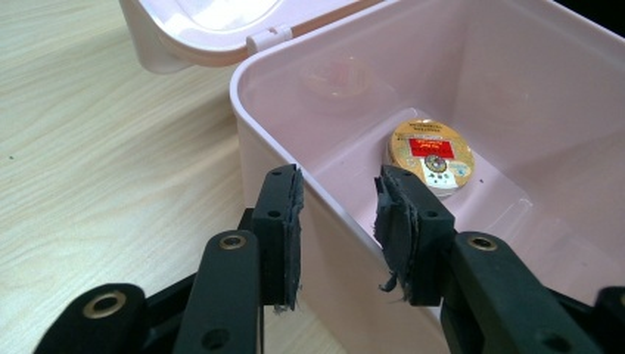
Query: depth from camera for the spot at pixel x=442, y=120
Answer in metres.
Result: Around 0.305m.
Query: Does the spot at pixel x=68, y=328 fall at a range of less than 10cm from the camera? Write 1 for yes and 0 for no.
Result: 1
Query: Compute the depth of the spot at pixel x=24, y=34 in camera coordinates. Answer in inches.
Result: It's 11.7in away.
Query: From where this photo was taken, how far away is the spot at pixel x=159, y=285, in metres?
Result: 0.198m, roughly.
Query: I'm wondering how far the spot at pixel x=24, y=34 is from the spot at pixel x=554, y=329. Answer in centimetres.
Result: 42.4cm or so.
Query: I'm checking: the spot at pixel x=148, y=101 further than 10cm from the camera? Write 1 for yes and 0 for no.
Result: 1
